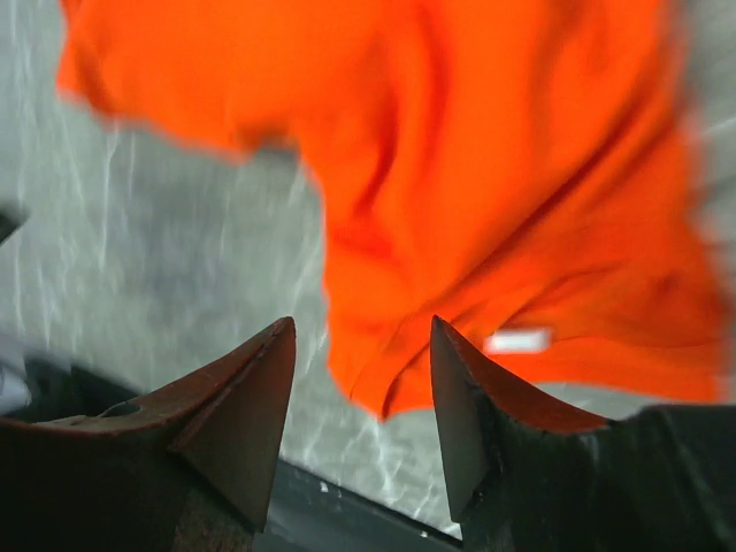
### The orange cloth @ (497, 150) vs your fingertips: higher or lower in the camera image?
higher

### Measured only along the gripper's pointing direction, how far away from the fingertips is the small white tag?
approximately 3.2 cm

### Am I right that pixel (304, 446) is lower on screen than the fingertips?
yes

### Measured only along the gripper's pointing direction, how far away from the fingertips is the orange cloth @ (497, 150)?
approximately 7.3 cm

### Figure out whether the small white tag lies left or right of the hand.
right

